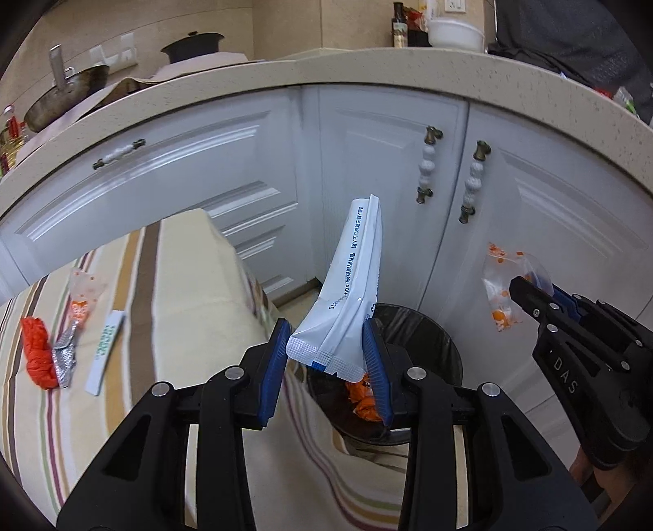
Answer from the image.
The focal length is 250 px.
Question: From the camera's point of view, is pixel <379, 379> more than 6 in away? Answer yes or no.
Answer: no

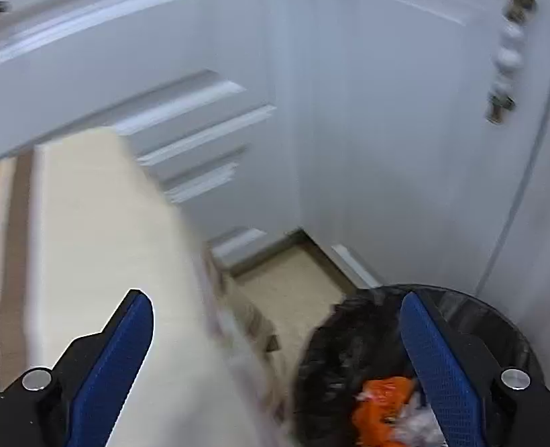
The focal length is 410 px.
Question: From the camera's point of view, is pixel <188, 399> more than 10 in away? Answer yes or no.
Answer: no

